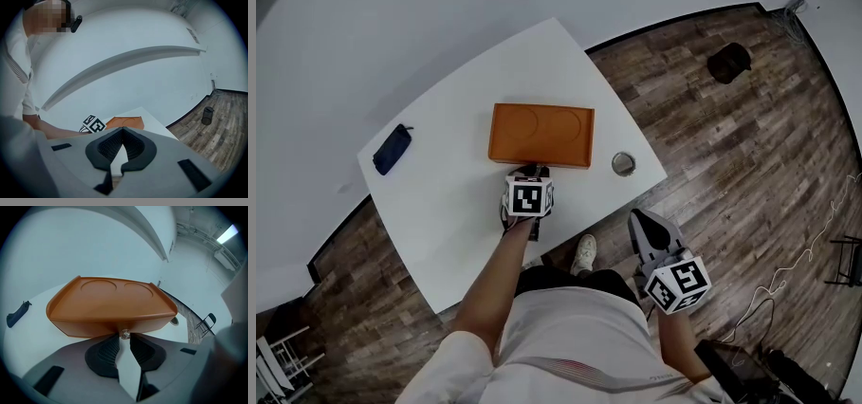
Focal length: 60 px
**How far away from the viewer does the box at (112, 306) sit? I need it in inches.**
That's 3.9 in.

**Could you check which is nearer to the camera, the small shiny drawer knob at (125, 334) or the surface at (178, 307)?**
Should be the small shiny drawer knob at (125, 334).

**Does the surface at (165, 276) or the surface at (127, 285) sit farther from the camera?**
The surface at (165, 276) is deeper.

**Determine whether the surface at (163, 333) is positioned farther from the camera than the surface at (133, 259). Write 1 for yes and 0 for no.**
0

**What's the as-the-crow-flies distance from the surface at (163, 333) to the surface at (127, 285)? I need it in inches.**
Estimated: 6.7 in.

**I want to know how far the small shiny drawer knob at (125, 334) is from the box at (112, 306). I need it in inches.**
About 2.2 in, straight-line.

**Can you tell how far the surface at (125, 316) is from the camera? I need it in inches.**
It's roughly 3.5 in from the lens.

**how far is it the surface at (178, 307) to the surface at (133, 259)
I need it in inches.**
I'd say 97.5 in.

